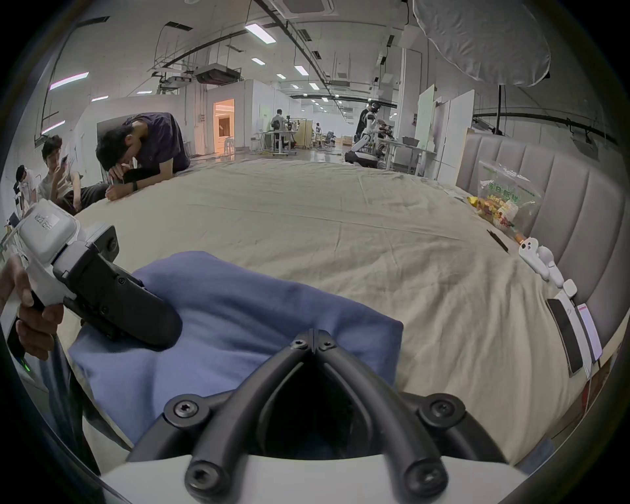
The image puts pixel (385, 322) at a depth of 0.13 metres.
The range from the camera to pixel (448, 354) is 0.12 metres.
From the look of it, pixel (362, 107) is 5.25 metres from the camera.
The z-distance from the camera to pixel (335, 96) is 5.22 metres.
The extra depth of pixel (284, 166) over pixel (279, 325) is 0.63 metres.
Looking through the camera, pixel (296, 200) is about 0.39 metres away.
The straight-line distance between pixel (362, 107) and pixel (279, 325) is 7.53 metres.
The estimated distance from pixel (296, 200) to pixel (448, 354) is 0.37 metres.
